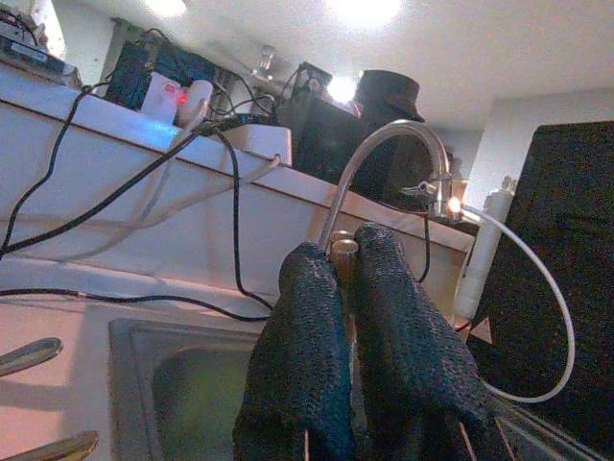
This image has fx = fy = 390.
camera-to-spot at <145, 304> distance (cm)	51.1
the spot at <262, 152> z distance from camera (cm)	52.1
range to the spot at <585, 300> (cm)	54.0
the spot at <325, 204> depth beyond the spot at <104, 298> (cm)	13.7
